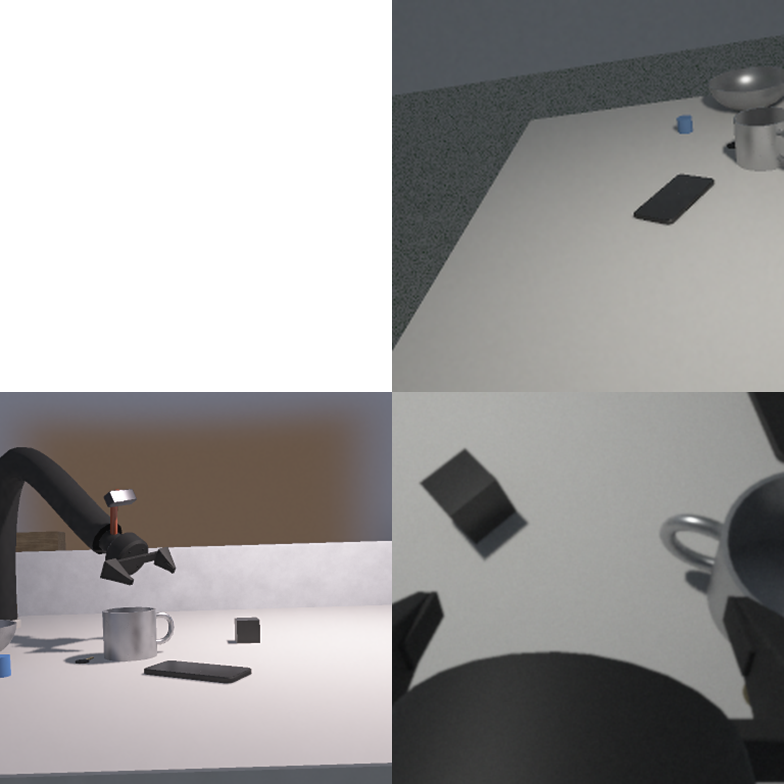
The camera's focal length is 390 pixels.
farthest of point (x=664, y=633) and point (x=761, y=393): point (x=761, y=393)
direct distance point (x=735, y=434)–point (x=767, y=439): 0.026 metres
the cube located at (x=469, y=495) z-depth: 0.283 metres
